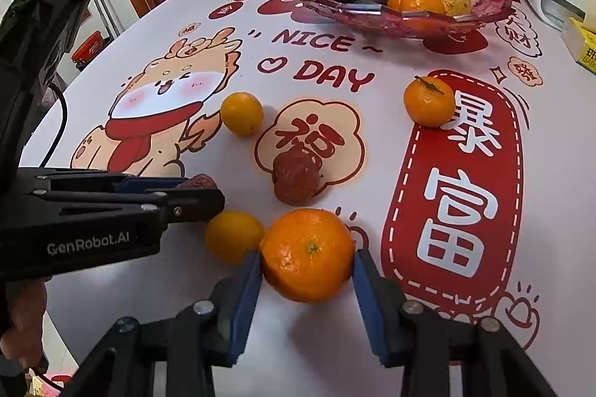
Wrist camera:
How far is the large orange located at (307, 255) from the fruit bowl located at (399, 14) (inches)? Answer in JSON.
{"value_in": 6.8}
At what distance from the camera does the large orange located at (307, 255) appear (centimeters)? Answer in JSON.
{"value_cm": 10.8}
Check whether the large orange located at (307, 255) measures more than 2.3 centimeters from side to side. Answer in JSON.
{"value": true}
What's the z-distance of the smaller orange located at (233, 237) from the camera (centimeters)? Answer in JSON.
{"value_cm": 13.9}
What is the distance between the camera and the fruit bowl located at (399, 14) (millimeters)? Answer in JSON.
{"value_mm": 159}
